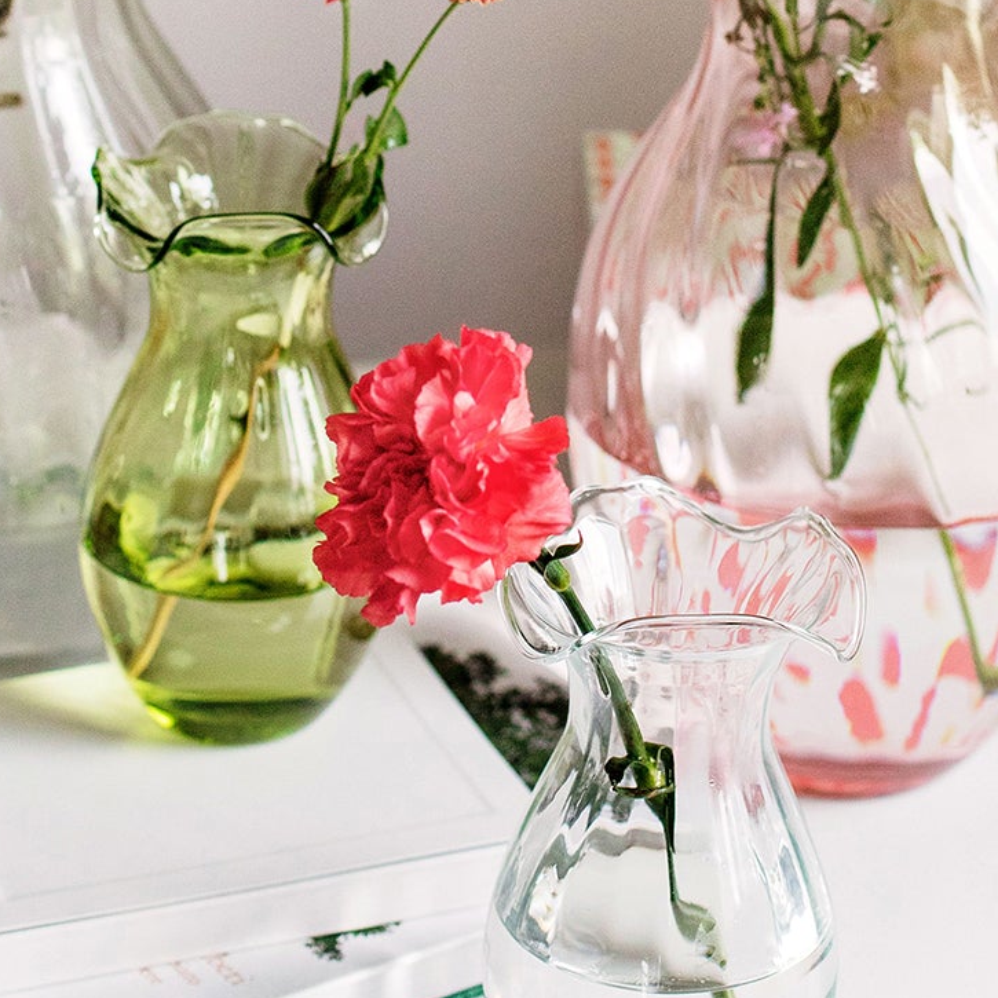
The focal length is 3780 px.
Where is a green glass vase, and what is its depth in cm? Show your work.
Position in the image: (223, 431)
Edges: (223, 739), (229, 112)
Apparent size = √((229 - 223)² + (739 - 112)²) = 627 px
True size ≈ 13.8 cm
Depth = focal length · true size / apparent size = 3780 · 13.8 / 627 = 83.2 cm
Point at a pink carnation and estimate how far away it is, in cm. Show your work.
Position in the image: (441, 475)
Edges: (372, 621), (507, 335)
Apparent size = √((507 - 372)² + (621 - 335)²) = 316 px
True size ≈ 6.1 cm
Depth = focal length · true size / apparent size = 3780 · 6.1 / 316 = 73.0 cm
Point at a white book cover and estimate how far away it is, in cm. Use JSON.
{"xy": [141, 825], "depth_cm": 80.5}
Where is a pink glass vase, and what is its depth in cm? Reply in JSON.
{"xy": [892, 277], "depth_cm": 82.7}
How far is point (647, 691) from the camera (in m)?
0.742
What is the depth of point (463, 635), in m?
0.934
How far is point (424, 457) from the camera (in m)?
0.728
